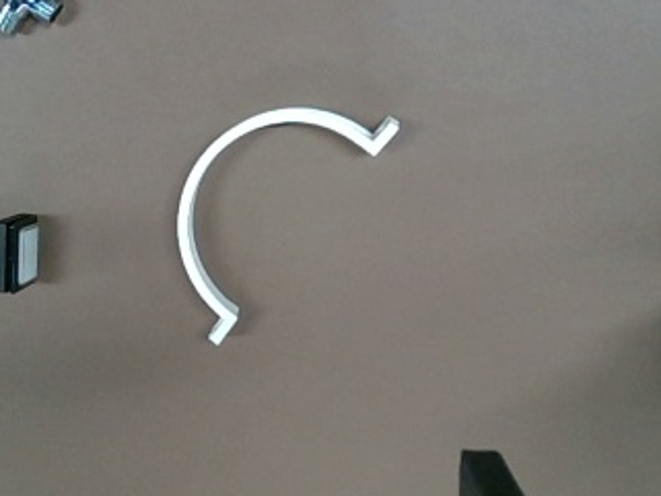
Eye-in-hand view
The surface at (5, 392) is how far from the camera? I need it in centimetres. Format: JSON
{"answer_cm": 58.8}

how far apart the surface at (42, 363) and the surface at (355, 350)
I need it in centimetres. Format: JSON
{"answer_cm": 23.0}

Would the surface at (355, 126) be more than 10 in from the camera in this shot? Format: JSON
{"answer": true}

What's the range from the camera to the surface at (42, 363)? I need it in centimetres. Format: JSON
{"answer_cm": 58.4}

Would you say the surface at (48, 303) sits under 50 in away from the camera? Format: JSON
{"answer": true}

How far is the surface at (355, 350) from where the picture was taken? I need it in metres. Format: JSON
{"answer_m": 0.590}

